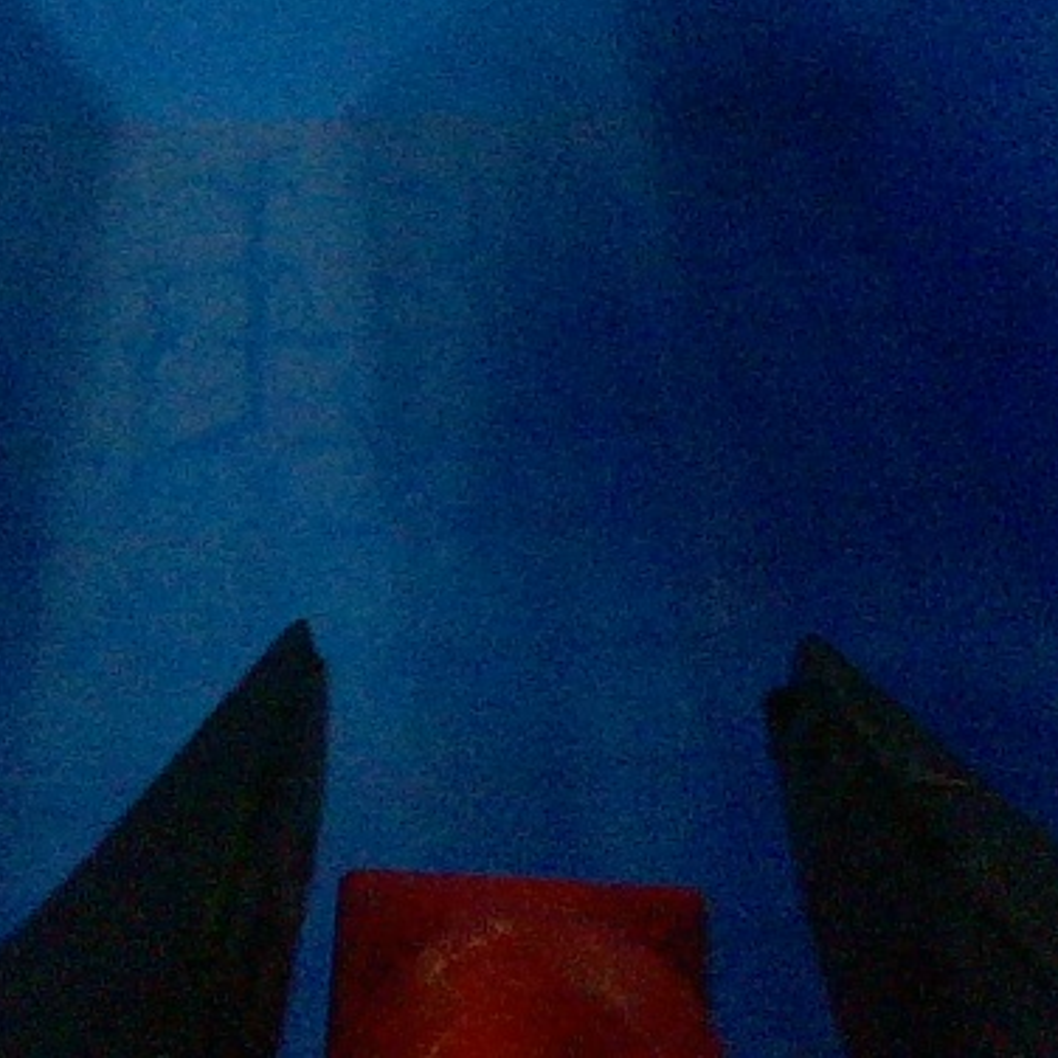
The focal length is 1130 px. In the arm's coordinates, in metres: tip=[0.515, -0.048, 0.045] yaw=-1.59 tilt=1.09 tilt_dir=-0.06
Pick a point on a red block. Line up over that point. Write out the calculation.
Red block: at (516, 963)
Spot straight below the gripper: (447, 899)
Error right in the image ~ -0.004 m
Error up in the image ~ -0.026 m
Image right, in the arm's axes = (cos(yaw), sin(yaw)) = (cos(-1.59), sin(-1.59)) = (-0.019, -1.000)
Image up, in the arm's axes = (-sin(yaw), cos(yaw)) = (1.000, -0.019)
Move = error right * image right + error up * image up = -0.004 * (-0.019, -1.000) + (-0.026) * (1.000, -0.019) = (-0.026, 0.004) m
Target = tip + move = (0.515, -0.048) + (-0.026, 0.004) = (0.489, -0.044) m
Distance to move = sqrt((-0.026)**2 + 0.004**2) = 0.026 m
Already lined up (within 0.02 m)? 0.026 >= 0.02, so no
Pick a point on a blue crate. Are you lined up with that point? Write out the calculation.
Blue crate: at (367, 128)
Spot straight below the gripper: (447, 899)
Error right in the image ~ -0.027 m
Error up in the image ~ 0.231 m
Image right, in the arm's axes = (cos(yaw), sin(yaw)) = (cos(-1.59), sin(-1.59)) = (-0.019, -1.000)
Image up, in the arm's axes = (-sin(yaw), cos(yaw)) = (1.000, -0.019)
Move = error right * image right + error up * image up = -0.027 * (-0.019, -1.000) + 0.231 * (1.000, -0.019) = (0.232, 0.023) m
Target = tip + move = (0.515, -0.048) + (0.232, 0.023) = (0.747, -0.025) m
Distance to move = sqrt(0.232**2 + 0.023**2) = 0.233 m
Lined up (within 0.02 m)? 0.233 >= 0.02, so no
